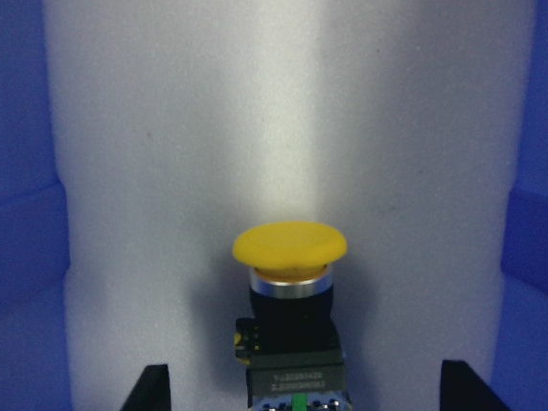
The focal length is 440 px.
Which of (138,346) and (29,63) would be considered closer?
(29,63)

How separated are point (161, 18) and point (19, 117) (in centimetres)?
5.8

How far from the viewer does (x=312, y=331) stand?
5.90 inches

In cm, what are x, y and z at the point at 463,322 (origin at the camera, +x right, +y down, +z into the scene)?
(7.8, 4.8, 18.1)

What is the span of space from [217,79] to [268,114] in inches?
0.86

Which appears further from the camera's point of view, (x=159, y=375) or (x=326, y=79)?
(x=326, y=79)

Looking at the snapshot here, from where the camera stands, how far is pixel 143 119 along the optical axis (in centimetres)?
16.1

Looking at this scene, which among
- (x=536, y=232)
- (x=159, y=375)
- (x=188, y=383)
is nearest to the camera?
(x=159, y=375)

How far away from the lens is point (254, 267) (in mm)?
148

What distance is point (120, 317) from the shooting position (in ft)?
0.570

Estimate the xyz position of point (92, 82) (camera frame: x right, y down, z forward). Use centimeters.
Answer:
(-6.5, -4.4, 15.8)

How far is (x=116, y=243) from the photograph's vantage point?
6.64 inches

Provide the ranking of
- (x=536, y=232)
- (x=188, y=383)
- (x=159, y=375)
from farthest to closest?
(x=188, y=383) → (x=536, y=232) → (x=159, y=375)

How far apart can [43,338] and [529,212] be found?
0.587 feet

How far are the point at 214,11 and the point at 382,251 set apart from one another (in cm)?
10.9

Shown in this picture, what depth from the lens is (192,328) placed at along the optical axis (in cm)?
17.6

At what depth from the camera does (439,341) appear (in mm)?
182

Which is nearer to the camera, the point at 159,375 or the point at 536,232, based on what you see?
the point at 159,375

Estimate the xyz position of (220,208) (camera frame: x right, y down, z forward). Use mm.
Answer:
(-20, 1, 168)

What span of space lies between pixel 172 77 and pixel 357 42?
0.068 m

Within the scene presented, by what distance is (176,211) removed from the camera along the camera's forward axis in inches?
6.61

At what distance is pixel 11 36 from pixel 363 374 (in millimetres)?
175

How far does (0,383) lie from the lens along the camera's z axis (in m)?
0.128
